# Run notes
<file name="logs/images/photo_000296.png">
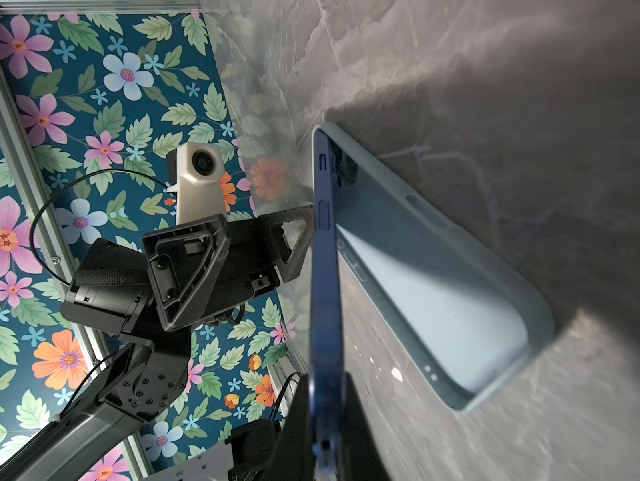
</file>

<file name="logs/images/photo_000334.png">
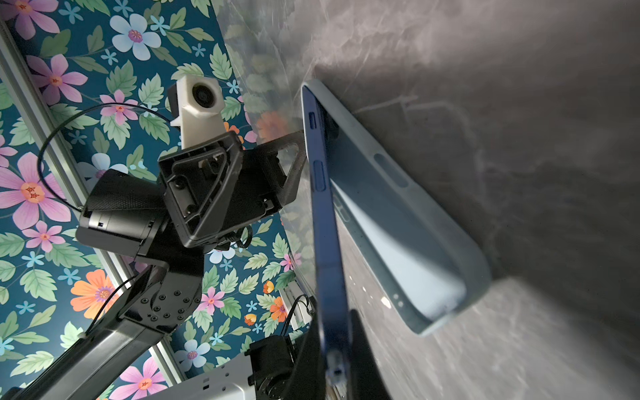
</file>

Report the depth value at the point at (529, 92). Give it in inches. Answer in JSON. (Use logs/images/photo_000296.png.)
{"result_in": 2.7}
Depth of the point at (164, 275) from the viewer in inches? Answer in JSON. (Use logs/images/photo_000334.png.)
{"result_in": 9.1}
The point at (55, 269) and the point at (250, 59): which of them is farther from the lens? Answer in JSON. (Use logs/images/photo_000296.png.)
{"result": "point at (55, 269)"}
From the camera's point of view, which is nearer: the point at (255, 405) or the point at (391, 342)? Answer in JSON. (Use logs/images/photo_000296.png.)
{"result": "point at (391, 342)"}
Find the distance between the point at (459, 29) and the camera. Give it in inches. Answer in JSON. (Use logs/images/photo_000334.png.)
{"result_in": 2.6}
